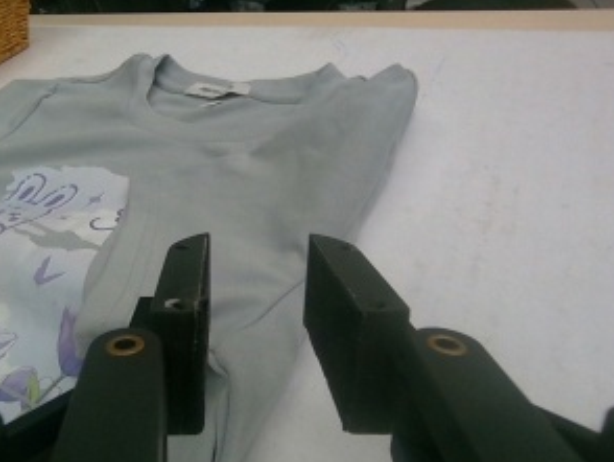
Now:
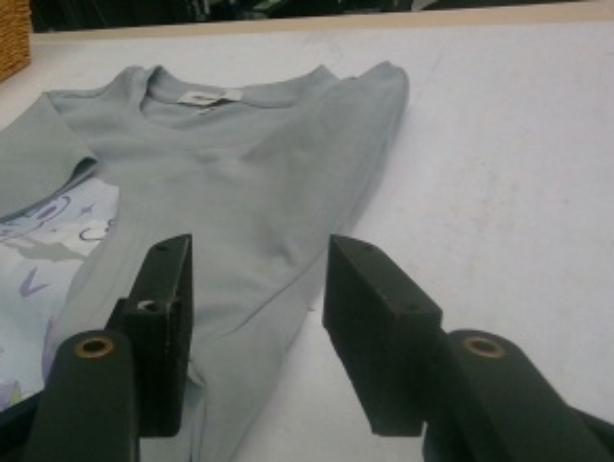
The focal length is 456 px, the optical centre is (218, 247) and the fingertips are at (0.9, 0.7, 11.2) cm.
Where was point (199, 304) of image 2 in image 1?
[216, 296]
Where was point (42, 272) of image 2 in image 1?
[56, 261]
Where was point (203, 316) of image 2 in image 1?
[221, 309]
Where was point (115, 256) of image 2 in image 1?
[129, 246]
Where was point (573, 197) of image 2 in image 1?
[572, 202]
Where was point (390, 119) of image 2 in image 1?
[400, 121]
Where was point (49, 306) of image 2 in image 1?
[64, 294]
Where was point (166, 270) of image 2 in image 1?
[188, 269]
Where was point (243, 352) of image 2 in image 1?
[262, 344]
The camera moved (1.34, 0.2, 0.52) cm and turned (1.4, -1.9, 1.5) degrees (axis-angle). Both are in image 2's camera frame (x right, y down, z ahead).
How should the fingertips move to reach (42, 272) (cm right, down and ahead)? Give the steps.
Match in image 1: (56, 261)
Lens distortion: small
Corrected for the turn = (56, 261) rotated by (-1.4, 1.9, -1.5) degrees = (73, 276)
Parallax in x = 73 - 42 = 31 px
Pixels from centre = 73 - 218 = -145 px
Depth = (focal length * move right - pixels from centre * move ahead) / parallax = (456 * 1.34 - (-145) * 0.52) / 31 = (611.04 - (-75.4)) / 31 = 686.44 / 31 = 22.1 cm
Right of the camera = (x - centre x) * depth / focal length = (42 - 218) * 22.1 / 456 = -8.5 cm
Down from the camera = (y - centre y) * depth / focal length = (272 - 247) * 22.1 / 456 = 1.2 cm
Offset = (right, down, depth) - fingertips = (-8.5, 1.2, 22.1) - (0.9, 0.7, 11.2) = (-9.4, 0.5, 10.9) cm
Between the fingers? no
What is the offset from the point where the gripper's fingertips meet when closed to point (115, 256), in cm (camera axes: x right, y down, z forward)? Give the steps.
Match in image 1: (129, 246)
Lens distortion: small
Corrected for the turn = (129, 246) rotated by (-1.4, 1.9, -1.5) degrees = (145, 259)
Parallax in x = 145 - 115 = 30 px
Pixels from centre = 145 - 218 = -73 px
Depth = (focal length * move right - pixels from centre * move ahead) / parallax = (456 * 1.34 - (-73) * 0.52) / 30 = (611.04 - (-37.96)) / 30 = 649 / 30 = 21.6 cm
Right of the camera = (x - centre x) * depth / focal length = (115 - 218) * 21.6 / 456 = -4.9 cm
Down from the camera = (y - centre y) * depth / focal length = (256 - 247) * 21.6 / 456 = 0.4 cm
Offset = (right, down, depth) - fingertips = (-4.9, 0.4, 21.6) - (0.9, 0.7, 11.2) = (-5.8, -0.3, 10.4) cm
Between the fingers? no
